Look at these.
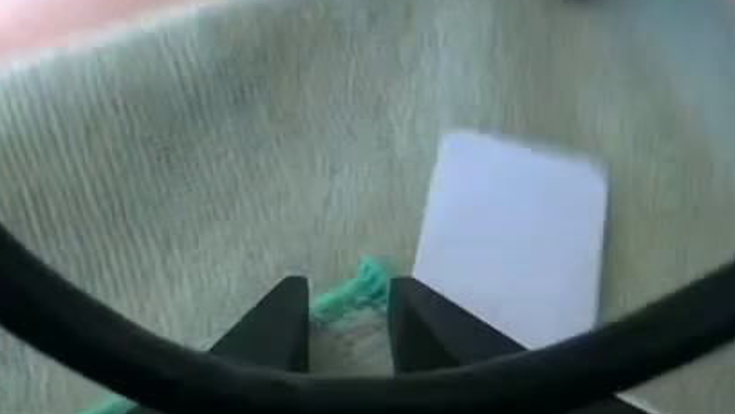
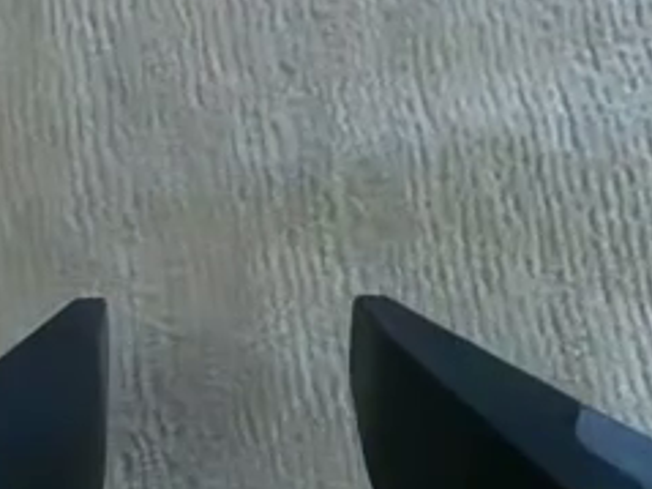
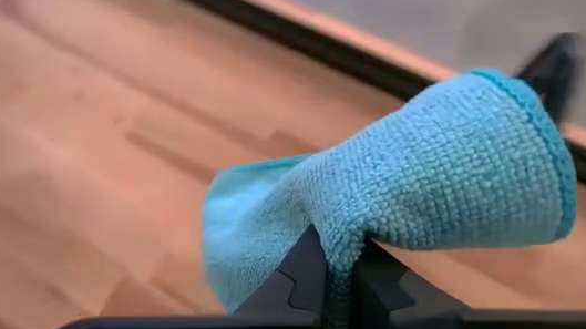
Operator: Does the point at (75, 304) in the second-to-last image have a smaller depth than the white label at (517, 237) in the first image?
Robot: yep
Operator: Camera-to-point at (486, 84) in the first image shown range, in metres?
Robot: about 0.145 m
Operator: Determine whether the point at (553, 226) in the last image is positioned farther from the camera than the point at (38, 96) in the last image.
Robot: nope
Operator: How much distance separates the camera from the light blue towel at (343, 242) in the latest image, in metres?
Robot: about 0.086 m
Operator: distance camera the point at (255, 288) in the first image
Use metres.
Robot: about 0.124 m
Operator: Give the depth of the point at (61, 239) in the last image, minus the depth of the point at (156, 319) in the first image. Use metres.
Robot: 0.188 m
